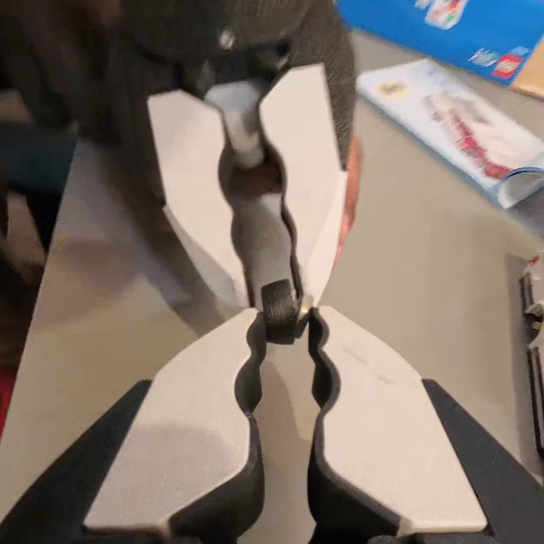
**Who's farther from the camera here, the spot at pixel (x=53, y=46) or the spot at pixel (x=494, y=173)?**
The spot at pixel (x=494, y=173)

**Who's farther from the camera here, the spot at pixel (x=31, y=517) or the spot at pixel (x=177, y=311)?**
The spot at pixel (x=177, y=311)

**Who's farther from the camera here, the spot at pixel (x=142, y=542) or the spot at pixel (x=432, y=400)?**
The spot at pixel (x=432, y=400)

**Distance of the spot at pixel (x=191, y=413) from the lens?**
8 cm

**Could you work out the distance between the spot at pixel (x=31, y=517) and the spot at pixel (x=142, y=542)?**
2 cm

